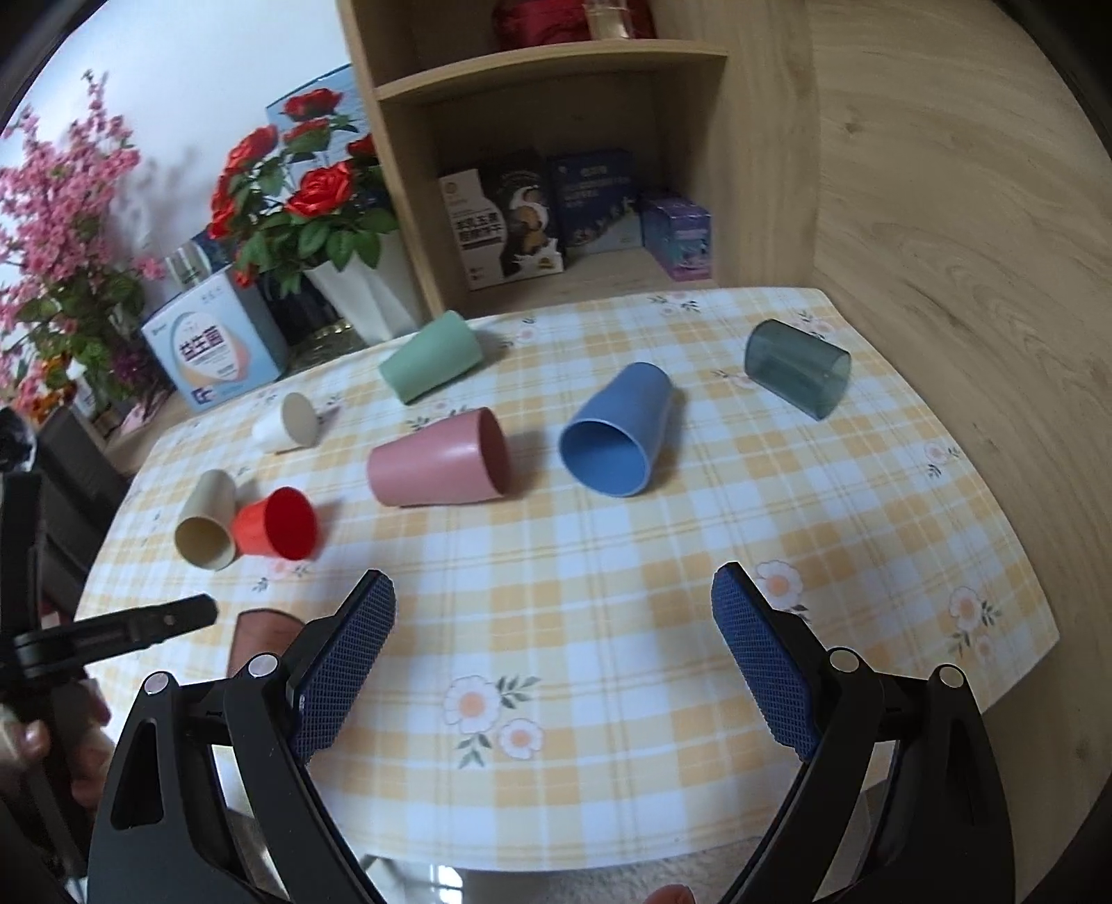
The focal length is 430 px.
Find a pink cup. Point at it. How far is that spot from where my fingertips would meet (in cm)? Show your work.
Where the fingertips would meet: pixel (552, 580), depth: about 12.9 cm
Pink cup: pixel (453, 462), depth: about 30.5 cm
Forward = object depth - fingertip depth = 30.5 - 12.9 = 17.6 cm
Right of the fingertips: about -7.0 cm
Down from the fingertips: about -3.6 cm
Distance = sqrt(forward^2 + right^2 + down^2) = sqrt(17.6^2 + (-7.0)^2 + (-3.6)^2) = 19.3 cm
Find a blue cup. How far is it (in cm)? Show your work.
Position in the image: (611, 444)
Opposite edges: (594, 489), (637, 362)
Apparent span = sqrt((637 - 594)^2 + (489 - 362)^2) = 134 px
Actual span: about 11.2 cm
Distance from the camera = focal length * actual span / apparent span = 430 * 11.2 / 134 = 35.9 cm
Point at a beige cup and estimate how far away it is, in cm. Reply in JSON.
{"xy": [202, 535], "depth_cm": 34.9}
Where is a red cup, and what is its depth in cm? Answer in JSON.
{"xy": [276, 526], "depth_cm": 31.3}
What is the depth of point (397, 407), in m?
0.471
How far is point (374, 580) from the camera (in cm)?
10.1
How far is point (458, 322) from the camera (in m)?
0.445
